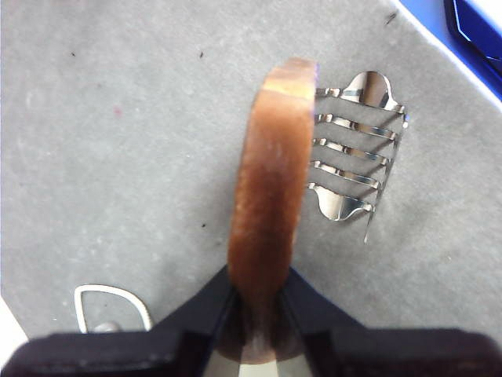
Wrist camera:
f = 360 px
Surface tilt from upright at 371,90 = 89°
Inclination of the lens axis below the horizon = 55°
